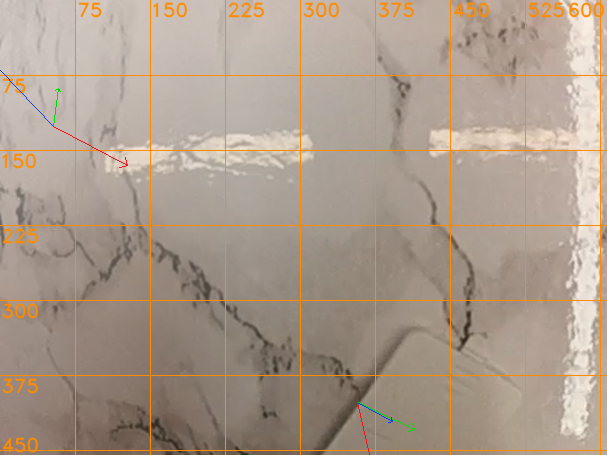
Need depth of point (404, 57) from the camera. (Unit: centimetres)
The camera is 7.6cm from point (404, 57).

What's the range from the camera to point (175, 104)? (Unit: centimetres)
Around 8.2cm.

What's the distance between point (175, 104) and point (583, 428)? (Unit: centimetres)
They're about 9.3cm apart.

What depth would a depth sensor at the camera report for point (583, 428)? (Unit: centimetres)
8.0cm from the camera.

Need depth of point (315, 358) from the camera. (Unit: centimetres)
Estimated at 8.5cm.

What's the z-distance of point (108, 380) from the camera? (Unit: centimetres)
That's 9.1cm.

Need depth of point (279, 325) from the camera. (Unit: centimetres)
Its depth is about 8.5cm.

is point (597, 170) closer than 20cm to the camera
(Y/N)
Y

